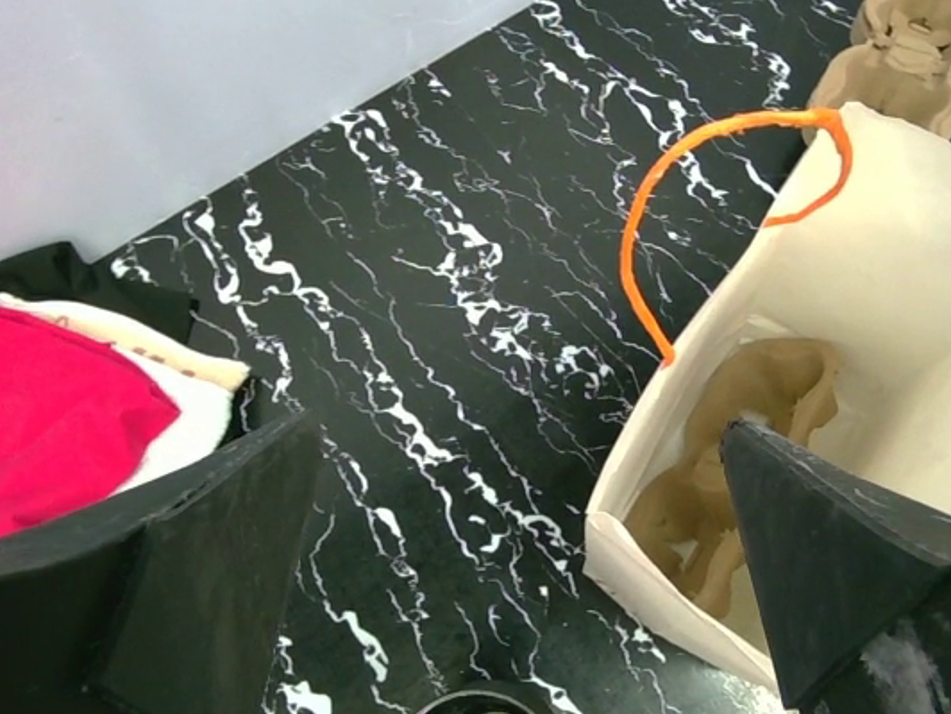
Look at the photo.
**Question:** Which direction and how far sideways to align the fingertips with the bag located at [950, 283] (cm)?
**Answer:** Right by 20.6 cm.

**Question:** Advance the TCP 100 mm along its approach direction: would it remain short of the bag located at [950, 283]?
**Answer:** Yep.

